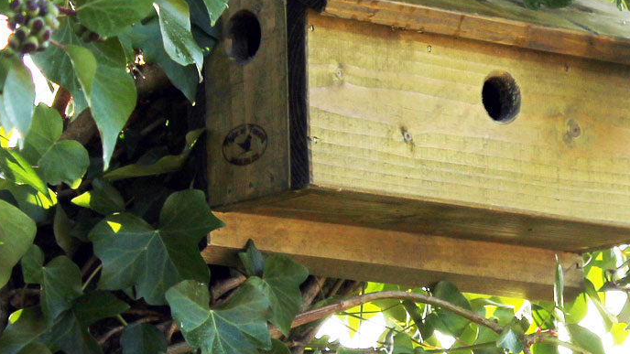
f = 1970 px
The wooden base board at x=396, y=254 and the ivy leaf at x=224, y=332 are 0.6 ft apart.
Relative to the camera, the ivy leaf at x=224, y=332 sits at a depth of 4.2 ft.
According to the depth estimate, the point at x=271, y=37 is 4.4 ft from the camera.
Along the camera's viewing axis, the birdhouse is 4.4 ft out.
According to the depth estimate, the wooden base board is 4.7 ft from the camera.
